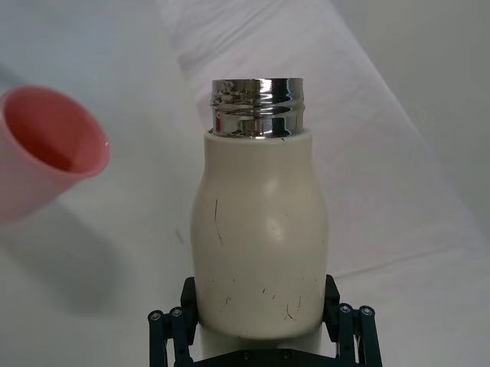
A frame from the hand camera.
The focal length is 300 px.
camera depth of the bottle: 12.1 centimeters
width of the bottle in scene: 6.0 centimeters
object length the bottle: 11.3 centimeters
